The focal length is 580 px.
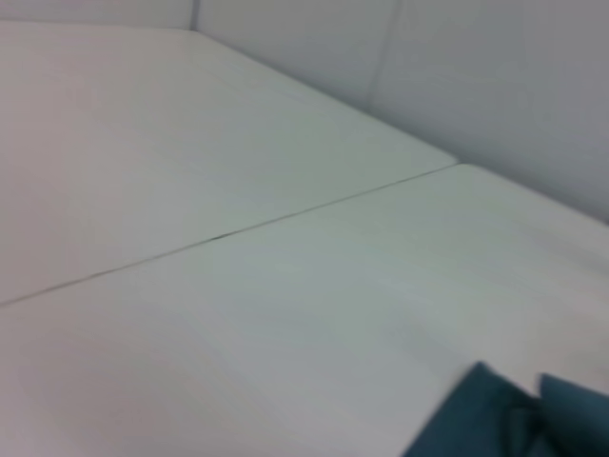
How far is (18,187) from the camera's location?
0.460m

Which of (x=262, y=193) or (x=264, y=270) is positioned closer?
(x=264, y=270)

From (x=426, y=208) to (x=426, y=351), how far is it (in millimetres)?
258

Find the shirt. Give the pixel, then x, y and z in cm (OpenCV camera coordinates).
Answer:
(495, 419), at (11.8, 11.2, 35.0)

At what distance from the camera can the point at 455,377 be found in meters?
0.382

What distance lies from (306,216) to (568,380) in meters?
0.252

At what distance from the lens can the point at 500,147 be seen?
0.811 m

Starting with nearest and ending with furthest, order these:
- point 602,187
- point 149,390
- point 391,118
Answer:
1. point 149,390
2. point 602,187
3. point 391,118

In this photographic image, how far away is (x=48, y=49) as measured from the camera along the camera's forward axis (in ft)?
2.590

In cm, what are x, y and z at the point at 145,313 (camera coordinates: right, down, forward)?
(-9.5, 5.1, 36.3)

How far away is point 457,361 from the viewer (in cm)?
39.8

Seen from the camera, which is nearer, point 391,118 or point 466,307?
point 466,307

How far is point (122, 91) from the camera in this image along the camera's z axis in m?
0.716

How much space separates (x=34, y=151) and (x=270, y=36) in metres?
0.597

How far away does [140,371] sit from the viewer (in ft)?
1.049

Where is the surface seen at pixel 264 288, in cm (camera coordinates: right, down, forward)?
(-2.4, 4.1, 41.8)

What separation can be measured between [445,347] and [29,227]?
307 millimetres

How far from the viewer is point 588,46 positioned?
712 millimetres
